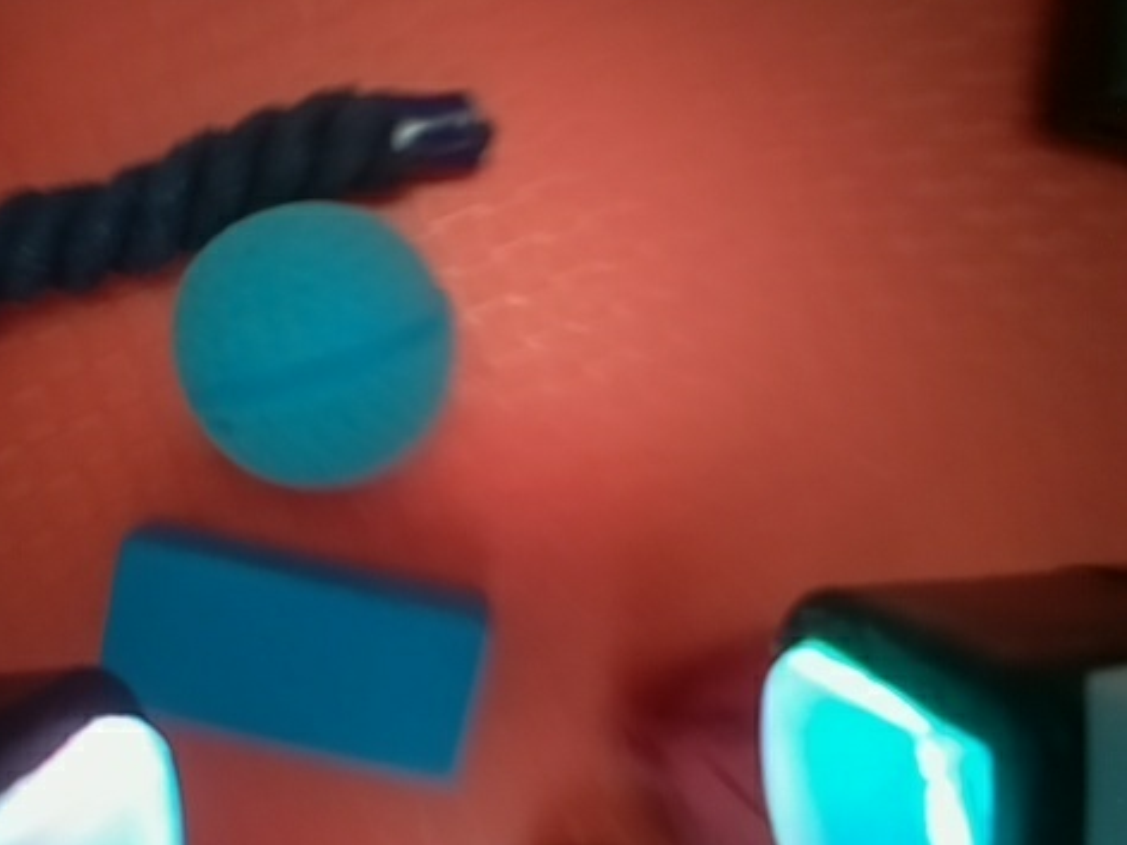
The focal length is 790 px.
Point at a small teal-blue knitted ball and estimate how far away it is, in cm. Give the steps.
Position in the image: (317, 341)
Endpoints: (314, 204), (314, 487)
Size in pixels = 487 − 204 = 283 px
True size ≈ 4.0 cm
Distance from the camera = focal length × true size ÷ size in pixels = 790 × 4.0 ÷ 283 = 11.2 cm
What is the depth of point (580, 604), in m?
0.142
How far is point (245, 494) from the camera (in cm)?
14.0
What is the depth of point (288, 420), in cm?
10.7
